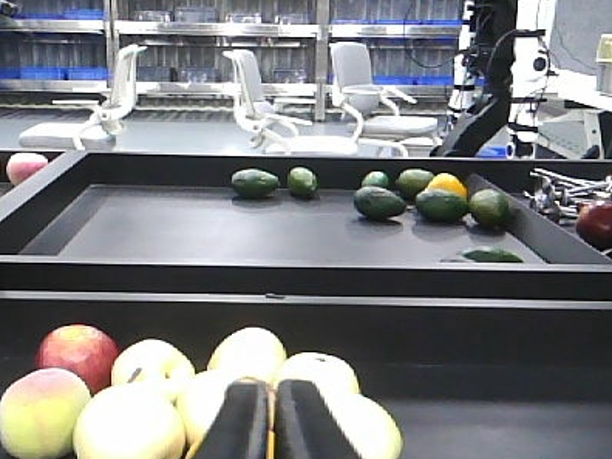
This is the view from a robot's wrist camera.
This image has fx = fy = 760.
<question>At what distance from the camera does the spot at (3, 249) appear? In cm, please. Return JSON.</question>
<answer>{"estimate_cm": 104.7}</answer>
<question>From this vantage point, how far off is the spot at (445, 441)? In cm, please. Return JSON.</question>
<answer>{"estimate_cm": 67.9}</answer>
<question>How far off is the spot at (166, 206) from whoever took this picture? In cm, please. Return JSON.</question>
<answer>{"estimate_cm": 140.2}</answer>
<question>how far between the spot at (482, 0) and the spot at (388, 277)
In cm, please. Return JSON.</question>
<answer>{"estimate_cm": 178.7}</answer>
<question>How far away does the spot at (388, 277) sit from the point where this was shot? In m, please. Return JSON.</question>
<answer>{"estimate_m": 0.908}</answer>
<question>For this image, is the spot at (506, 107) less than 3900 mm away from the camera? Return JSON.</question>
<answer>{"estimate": true}</answer>
